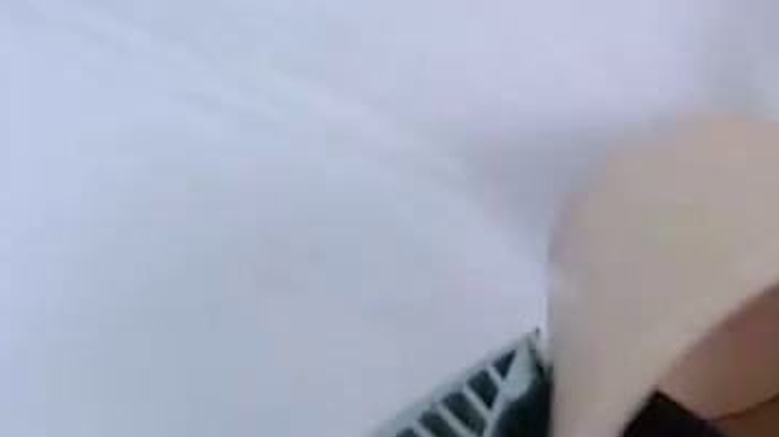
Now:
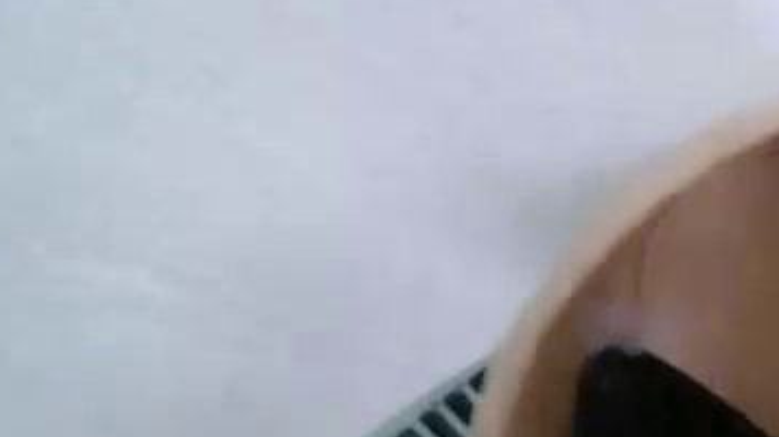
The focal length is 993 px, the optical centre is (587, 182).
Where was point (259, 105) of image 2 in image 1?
[529, 2]
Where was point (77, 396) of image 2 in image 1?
[278, 245]
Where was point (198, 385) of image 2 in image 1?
[400, 255]
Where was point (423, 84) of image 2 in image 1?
[690, 13]
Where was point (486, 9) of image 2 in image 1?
out of view
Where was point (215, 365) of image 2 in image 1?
[423, 239]
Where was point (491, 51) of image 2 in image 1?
out of view
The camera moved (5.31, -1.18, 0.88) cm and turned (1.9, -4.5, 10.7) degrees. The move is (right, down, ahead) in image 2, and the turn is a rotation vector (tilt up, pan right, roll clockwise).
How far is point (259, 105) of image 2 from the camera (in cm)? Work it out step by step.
Match in image 1: (529, 2)
Lens distortion: small
Without the rotation = (529, 2) rotated by (-1.9, 4.5, -10.7) degrees = (578, 43)
Disparity in x = 578 - 259 = 319 px
Pixels from centre = 578 - 587 = -9 px
Depth = (focal length * move right - pixels from centre * move ahead) / disparity = (993 * 5.31 - (-9) * 0.88) / 319 = (5272.83 - (-7.92)) / 319 = 5280.75 / 319 = 16.6 cm
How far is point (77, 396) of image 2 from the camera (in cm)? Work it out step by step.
Match in image 1: (278, 245)
Lens distortion: small
Without the rotation = (278, 245) rotated by (-1.9, 4.5, -10.7) degrees = (380, 325)
Disparity in x = 380 - 77 = 303 px
Pixels from centre = 380 - 587 = -207 px
Depth = (focal length * move right - pixels from centre * move ahead) / disparity = (993 * 5.31 - (-207) * 0.88) / 303 = (5272.83 - (-182.16)) / 303 = 5454.99 / 303 = 18.0 cm
